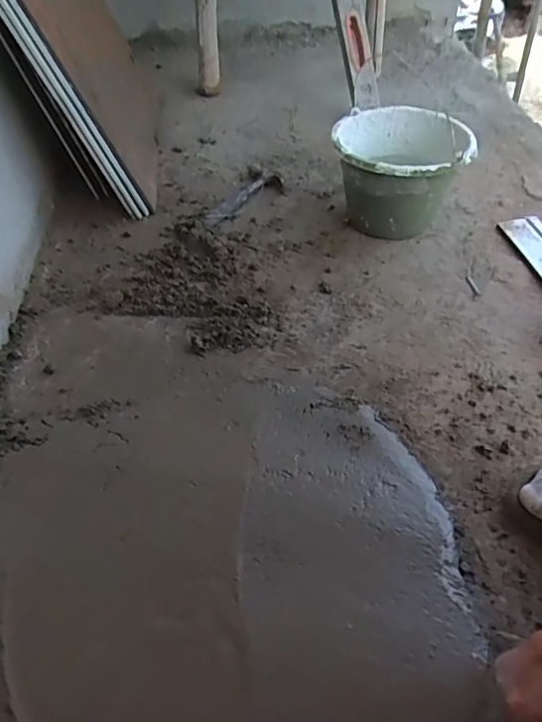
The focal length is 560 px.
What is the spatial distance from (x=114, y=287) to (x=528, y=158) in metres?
0.879

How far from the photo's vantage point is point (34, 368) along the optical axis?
0.835 m

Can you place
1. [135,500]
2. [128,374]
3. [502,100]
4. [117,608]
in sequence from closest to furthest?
1. [117,608]
2. [135,500]
3. [128,374]
4. [502,100]

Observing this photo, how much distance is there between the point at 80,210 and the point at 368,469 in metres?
0.809

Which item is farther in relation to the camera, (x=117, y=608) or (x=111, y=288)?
(x=111, y=288)

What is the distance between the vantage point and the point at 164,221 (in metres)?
1.094

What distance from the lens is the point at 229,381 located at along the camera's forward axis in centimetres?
79.0

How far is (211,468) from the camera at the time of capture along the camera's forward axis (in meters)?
0.666

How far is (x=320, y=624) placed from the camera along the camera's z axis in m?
0.535

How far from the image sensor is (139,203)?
1.094m

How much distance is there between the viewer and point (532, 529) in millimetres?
592

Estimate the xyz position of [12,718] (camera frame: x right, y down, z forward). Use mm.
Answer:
(-231, 320, 498)

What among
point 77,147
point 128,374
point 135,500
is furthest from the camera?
point 77,147

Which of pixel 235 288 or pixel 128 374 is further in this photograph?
pixel 235 288

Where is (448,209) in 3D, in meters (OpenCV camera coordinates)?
(0.337, -0.288, 1.061)

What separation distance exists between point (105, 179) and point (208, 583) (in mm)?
804

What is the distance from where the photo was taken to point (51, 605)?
0.566 meters

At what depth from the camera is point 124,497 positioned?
0.649 m

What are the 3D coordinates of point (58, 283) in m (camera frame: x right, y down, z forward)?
(-0.377, -0.138, 0.988)

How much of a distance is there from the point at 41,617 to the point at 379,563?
1.138 ft

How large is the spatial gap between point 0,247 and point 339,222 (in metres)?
0.595

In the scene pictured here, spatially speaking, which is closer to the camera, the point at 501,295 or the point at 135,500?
the point at 135,500

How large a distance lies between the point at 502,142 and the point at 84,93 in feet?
2.822
